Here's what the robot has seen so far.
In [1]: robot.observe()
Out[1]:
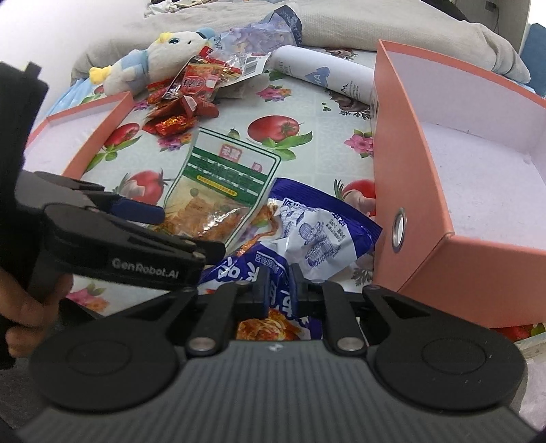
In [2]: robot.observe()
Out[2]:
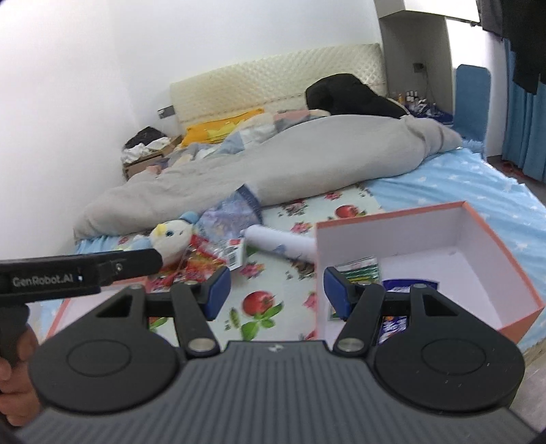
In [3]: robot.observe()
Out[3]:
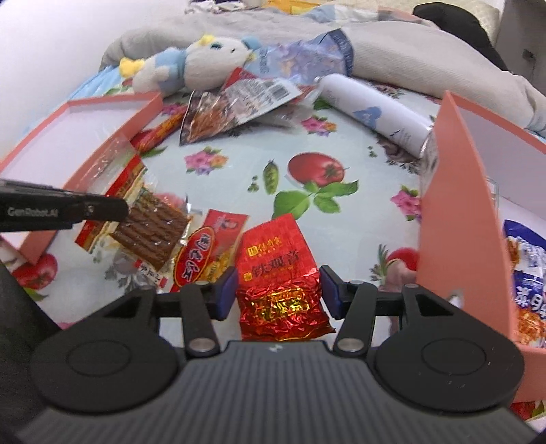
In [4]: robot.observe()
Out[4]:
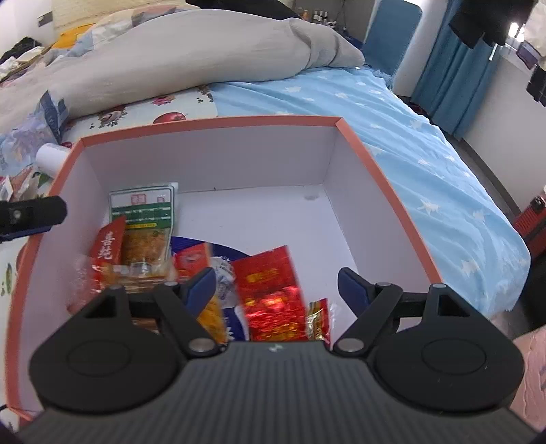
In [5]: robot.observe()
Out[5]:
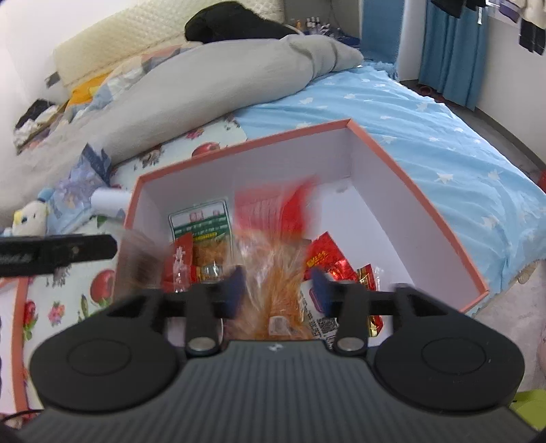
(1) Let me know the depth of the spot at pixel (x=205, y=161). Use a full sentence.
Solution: The range from the camera to the spot at pixel (x=205, y=161) is 14.0 in.
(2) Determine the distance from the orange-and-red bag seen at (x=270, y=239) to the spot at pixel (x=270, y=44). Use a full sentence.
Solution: Taking depth into account, the orange-and-red bag seen at (x=270, y=239) and the spot at pixel (x=270, y=44) are 32.1 in apart.
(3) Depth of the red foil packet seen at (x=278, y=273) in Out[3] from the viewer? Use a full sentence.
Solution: Looking through the camera, the red foil packet seen at (x=278, y=273) in Out[3] is about 5.6 in away.
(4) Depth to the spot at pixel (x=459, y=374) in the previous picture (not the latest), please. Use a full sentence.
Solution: The spot at pixel (x=459, y=374) in the previous picture (not the latest) is at a depth of 1.5 in.
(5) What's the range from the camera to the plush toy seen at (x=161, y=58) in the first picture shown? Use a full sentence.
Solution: From where the picture was taken, the plush toy seen at (x=161, y=58) in the first picture shown is about 15.0 in away.
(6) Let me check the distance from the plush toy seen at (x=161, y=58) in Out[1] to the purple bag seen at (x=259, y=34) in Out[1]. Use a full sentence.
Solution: From the plush toy seen at (x=161, y=58) in Out[1] to the purple bag seen at (x=259, y=34) in Out[1] it is 7.9 in.
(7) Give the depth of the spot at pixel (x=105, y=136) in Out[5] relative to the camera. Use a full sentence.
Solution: The spot at pixel (x=105, y=136) in Out[5] appears at a camera distance of 21.6 in.
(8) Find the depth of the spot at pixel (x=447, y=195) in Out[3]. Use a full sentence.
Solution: The distance from the camera to the spot at pixel (x=447, y=195) in Out[3] is 7.3 in.
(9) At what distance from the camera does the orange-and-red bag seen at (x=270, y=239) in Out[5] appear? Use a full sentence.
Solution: By my estimate, the orange-and-red bag seen at (x=270, y=239) in Out[5] is 6.3 in from the camera.
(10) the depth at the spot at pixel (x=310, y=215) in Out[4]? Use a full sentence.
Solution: In camera coordinates, the spot at pixel (x=310, y=215) in Out[4] has a depth of 13.6 in.
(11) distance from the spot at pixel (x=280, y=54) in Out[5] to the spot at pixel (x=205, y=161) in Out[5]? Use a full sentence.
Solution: A string stretched from the spot at pixel (x=280, y=54) in Out[5] to the spot at pixel (x=205, y=161) in Out[5] would measure 21.4 in.
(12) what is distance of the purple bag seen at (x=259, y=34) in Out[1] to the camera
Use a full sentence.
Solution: The image puts the purple bag seen at (x=259, y=34) in Out[1] at a depth of 16.4 in.
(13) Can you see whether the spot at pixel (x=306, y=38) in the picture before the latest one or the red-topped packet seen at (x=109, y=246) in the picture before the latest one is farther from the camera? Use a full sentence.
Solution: Of the spot at pixel (x=306, y=38) in the picture before the latest one and the red-topped packet seen at (x=109, y=246) in the picture before the latest one, the more distant from the viewpoint is the spot at pixel (x=306, y=38) in the picture before the latest one.
